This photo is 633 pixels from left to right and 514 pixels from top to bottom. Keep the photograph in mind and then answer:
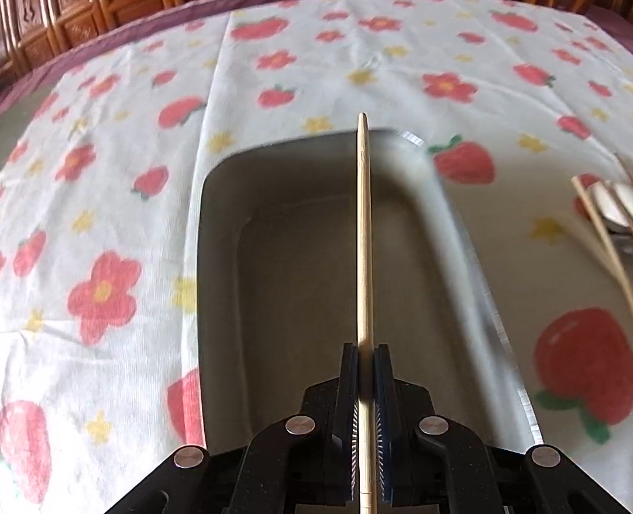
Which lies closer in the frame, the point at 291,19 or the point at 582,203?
the point at 582,203

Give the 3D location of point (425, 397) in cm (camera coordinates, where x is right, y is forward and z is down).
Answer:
(2.8, 8.8, 3.8)

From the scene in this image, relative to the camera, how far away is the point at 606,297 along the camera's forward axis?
176 mm

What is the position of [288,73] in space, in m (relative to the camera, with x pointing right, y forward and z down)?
(-0.033, 0.332, -0.186)

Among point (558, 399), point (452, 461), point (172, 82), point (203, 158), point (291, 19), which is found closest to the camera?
point (452, 461)

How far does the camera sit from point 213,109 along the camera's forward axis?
312 mm

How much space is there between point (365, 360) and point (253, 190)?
13.4cm

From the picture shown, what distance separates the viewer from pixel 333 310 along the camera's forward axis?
193 millimetres

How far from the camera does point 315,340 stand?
0.19 metres

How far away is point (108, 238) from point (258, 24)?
0.36m

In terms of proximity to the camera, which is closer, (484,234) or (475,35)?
(484,234)

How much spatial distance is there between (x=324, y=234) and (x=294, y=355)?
76 mm

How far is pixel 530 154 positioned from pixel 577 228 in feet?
0.25

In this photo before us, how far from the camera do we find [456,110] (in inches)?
10.97

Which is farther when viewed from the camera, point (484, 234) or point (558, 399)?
point (484, 234)

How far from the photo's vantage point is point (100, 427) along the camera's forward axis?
17.1 centimetres

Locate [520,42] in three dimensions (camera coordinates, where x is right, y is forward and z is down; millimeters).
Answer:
(257, 357, -289)

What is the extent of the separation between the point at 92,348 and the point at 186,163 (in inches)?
6.27

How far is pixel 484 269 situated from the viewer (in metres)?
0.20

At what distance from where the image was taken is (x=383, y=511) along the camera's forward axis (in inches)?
5.38

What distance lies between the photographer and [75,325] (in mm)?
209

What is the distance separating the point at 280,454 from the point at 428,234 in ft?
0.56

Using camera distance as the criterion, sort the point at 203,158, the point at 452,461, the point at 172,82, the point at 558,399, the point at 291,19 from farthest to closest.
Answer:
1. the point at 291,19
2. the point at 172,82
3. the point at 203,158
4. the point at 558,399
5. the point at 452,461
